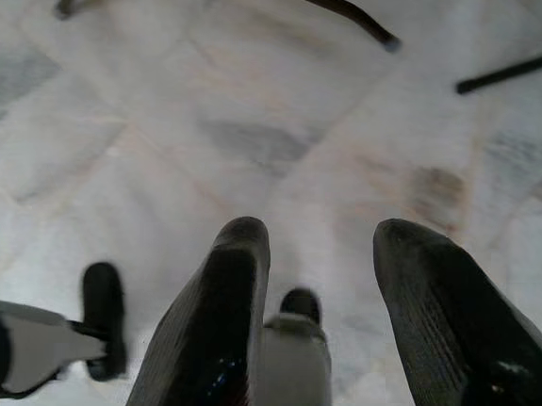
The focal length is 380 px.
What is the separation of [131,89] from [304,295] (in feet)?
1.586

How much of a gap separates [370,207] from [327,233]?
0.085 metres

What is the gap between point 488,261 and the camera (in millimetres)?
630

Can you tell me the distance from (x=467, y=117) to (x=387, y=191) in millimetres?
192

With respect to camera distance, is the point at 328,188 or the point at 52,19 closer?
the point at 328,188

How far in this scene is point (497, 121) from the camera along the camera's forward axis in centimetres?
65.9

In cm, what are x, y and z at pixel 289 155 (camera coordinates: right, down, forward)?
(3.2, -8.1, 66.1)

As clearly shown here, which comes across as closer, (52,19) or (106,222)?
(106,222)

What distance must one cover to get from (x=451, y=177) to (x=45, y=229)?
0.712 metres

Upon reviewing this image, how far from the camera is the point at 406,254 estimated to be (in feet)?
0.262

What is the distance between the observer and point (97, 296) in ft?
2.027

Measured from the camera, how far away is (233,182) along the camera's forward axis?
0.659m

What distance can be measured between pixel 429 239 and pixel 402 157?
60.8cm

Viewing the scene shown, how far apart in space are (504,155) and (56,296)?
0.809 metres

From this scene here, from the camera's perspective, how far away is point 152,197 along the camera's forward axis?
0.664 m

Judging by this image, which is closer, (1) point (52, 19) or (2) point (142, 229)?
(2) point (142, 229)

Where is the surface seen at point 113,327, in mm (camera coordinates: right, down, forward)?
(-253, 200, 604)

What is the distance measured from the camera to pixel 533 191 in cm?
64.0

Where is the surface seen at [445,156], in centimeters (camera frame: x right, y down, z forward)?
(29.6, -7.8, 65.0)

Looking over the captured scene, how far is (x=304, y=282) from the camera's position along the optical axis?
24.99 inches

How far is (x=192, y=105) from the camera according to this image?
0.682 m
